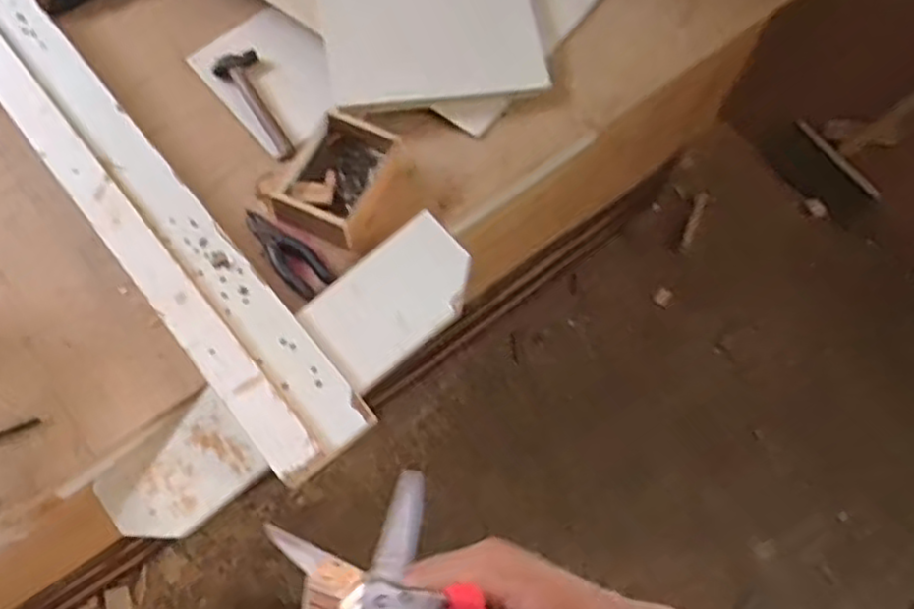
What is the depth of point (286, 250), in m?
0.84
